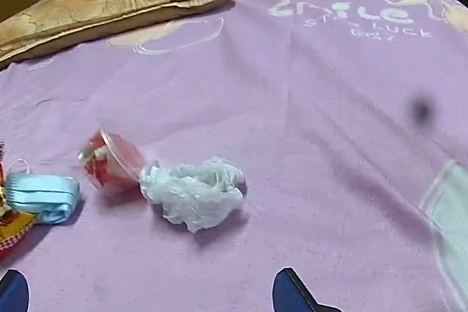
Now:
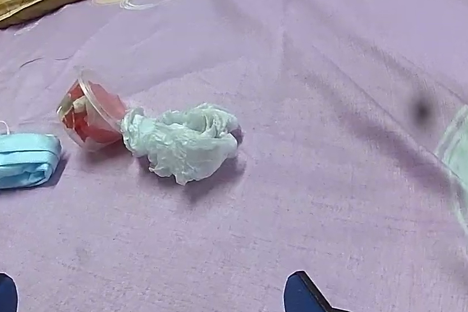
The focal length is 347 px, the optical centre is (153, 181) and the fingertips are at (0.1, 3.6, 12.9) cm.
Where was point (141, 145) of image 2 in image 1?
[157, 195]
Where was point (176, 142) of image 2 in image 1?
[190, 195]
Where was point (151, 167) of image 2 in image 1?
[165, 214]
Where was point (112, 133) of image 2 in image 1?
[129, 181]
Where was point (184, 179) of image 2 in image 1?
[195, 227]
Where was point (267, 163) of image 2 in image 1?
[269, 214]
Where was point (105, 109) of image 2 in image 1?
[123, 158]
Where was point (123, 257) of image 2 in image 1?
[137, 293]
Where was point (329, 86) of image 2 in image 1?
[327, 142]
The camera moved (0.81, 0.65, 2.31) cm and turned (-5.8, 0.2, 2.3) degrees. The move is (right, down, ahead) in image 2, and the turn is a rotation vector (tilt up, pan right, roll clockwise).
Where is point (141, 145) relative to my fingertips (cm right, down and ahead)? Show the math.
In image 1: (157, 195)
Lens distortion: small
Without the rotation = (157, 195) rotated by (5.8, -0.2, -2.3) degrees = (156, 160)
Parallax in x = 156 - 141 = 15 px
Pixels from centre = 156 - 153 = 3 px
Depth = (focal length * move right - pixels from centre * move ahead) / parallax = (347 * 0.81 - 3 * 2.31) / 15 = (281.07 - 6.93) / 15 = 274.14 / 15 = 18.3 cm
Right of the camera = (x - centre x) * depth / focal length = (141 - 153) * 18.3 / 347 = -0.6 cm
Down from the camera = (y - centre y) * depth / focal length = (145 - 181) * 18.3 / 347 = -1.9 cm
Offset = (right, down, depth) - fingertips = (-0.6, -1.9, 18.3) - (0.1, 3.6, 12.9) = (-0.7, -5.5, 5.4) cm
If I closed now, would that point be between the fingertips? no
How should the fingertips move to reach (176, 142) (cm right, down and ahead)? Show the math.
In image 1: (190, 195)
Lens distortion: small
Without the rotation = (190, 195) rotated by (5.8, -0.2, -2.3) degrees = (189, 158)
Parallax in y = 158 - 142 = 16 px
Pixels from centre = 158 - 181 = -23 px
Depth = (focal length * move down - pixels from centre * move ahead) / parallax = (347 * 0.65 - (-23) * 2.31) / 16 = (225.55 - (-53.13)) / 16 = 278.68 / 16 = 17.4 cm
Right of the camera = (x - centre x) * depth / focal length = (176 - 153) * 17.4 / 347 = 1.2 cm
Down from the camera = (y - centre y) * depth / focal length = (142 - 181) * 17.4 / 347 = -2.0 cm
Offset = (right, down, depth) - fingertips = (1.2, -2.0, 17.4) - (0.1, 3.6, 12.9) = (1.1, -5.6, 4.5) cm
If I closed now, would that point be between the fingertips? no
